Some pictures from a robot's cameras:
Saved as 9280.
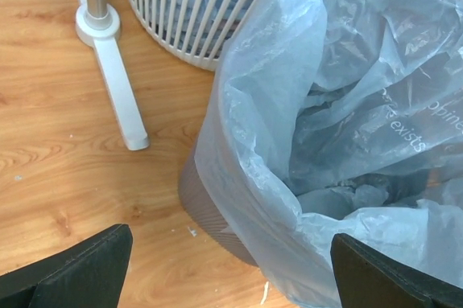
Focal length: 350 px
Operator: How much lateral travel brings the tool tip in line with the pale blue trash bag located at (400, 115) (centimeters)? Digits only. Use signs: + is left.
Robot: -15.2
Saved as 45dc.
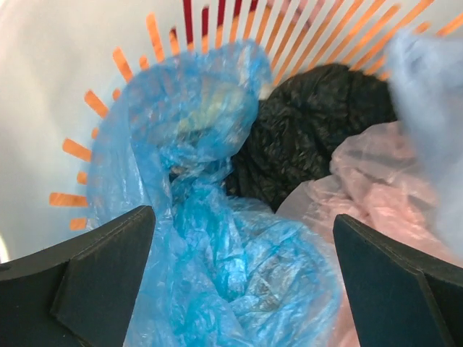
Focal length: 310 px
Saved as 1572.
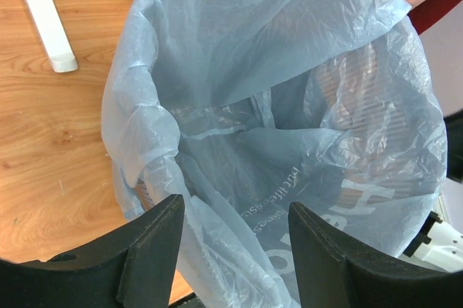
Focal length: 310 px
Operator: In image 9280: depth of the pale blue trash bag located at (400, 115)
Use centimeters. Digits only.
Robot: 31.7
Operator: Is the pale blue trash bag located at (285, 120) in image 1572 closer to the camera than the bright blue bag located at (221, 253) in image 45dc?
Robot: No
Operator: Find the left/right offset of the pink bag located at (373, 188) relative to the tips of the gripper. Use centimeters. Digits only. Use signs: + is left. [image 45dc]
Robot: -11.8
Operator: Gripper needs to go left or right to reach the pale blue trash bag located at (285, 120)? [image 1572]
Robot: right
